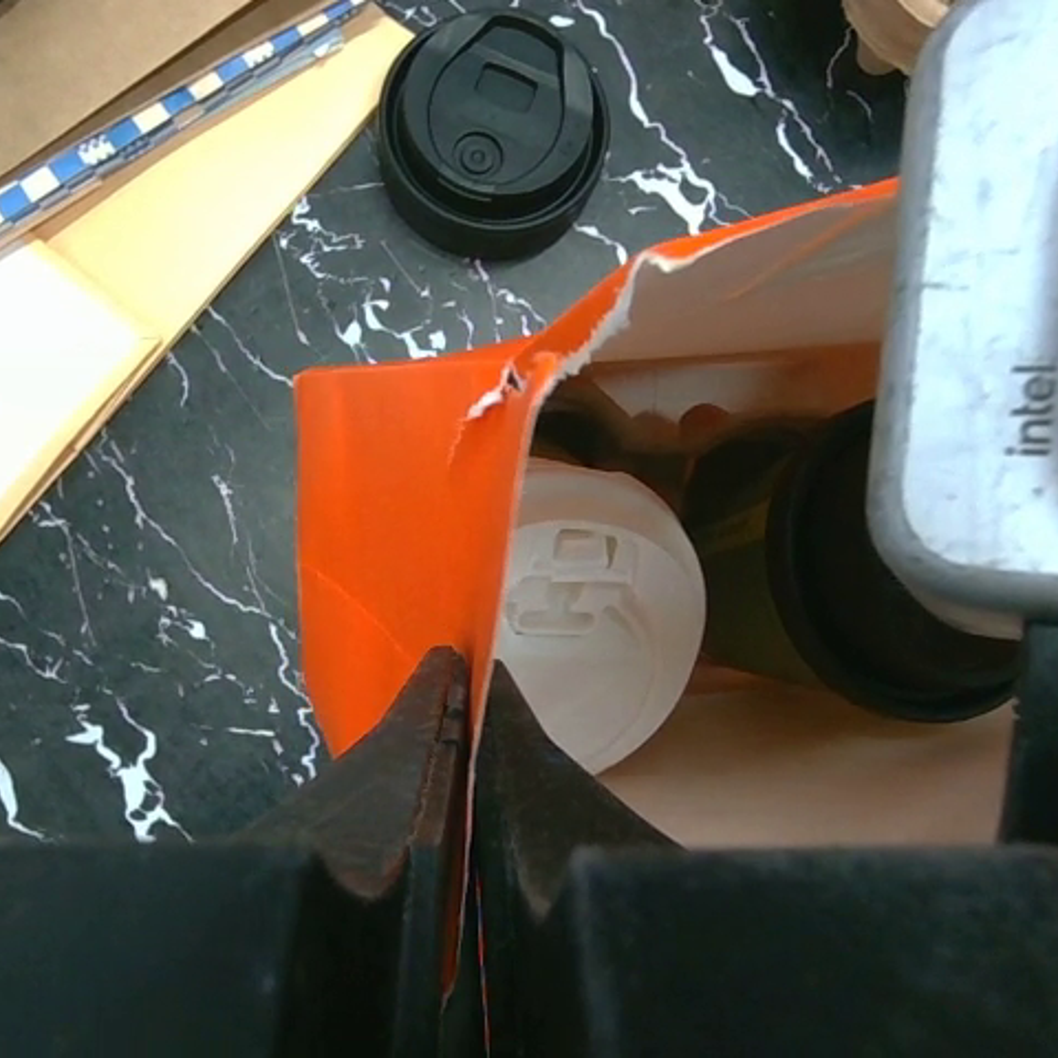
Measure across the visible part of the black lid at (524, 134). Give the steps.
Real size ≈ 8.6 cm
Edges: (380, 134), (607, 134)
Apparent size = 607 - 380 = 227 px
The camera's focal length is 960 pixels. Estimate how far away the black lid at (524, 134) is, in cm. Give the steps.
Depth = focal length * real size / apparent size = 960 * 8.6 / 227 = 36.4 cm
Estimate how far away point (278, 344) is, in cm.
37.8
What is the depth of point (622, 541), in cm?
19.5
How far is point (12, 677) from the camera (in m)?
0.364
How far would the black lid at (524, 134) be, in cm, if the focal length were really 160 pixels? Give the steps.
Depth = focal length * real size / apparent size = 160 * 8.6 / 227 = 6.1 cm
